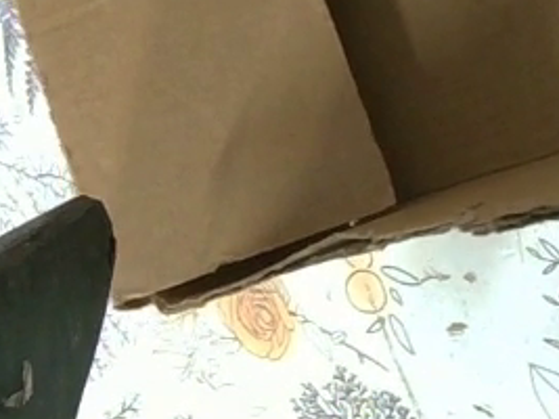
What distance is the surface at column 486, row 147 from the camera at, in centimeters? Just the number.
19
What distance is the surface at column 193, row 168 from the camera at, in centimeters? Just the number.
18
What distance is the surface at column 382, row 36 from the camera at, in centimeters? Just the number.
20
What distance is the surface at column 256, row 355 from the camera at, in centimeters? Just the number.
26
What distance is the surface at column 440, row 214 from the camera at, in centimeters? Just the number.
17
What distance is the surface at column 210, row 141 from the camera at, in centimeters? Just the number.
18
